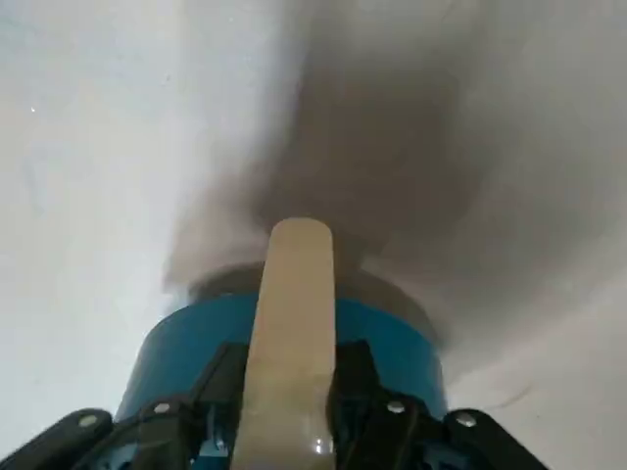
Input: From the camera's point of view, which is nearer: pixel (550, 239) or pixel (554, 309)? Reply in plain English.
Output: Between pixel (550, 239) and pixel (554, 309), the lens is nearest to pixel (550, 239).
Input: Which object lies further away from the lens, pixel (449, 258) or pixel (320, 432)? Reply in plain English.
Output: Of pixel (449, 258) and pixel (320, 432), the more remote from the camera is pixel (449, 258).
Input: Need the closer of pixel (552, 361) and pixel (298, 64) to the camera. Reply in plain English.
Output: Between pixel (552, 361) and pixel (298, 64), the one more in the foreground is pixel (298, 64).
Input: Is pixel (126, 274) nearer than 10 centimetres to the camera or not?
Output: No
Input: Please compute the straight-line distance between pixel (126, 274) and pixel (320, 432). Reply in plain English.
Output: The actual distance between pixel (126, 274) and pixel (320, 432) is close to 20.3 centimetres.
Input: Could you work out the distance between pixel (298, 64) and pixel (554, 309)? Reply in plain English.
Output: Pixel (298, 64) and pixel (554, 309) are 23.4 centimetres apart.
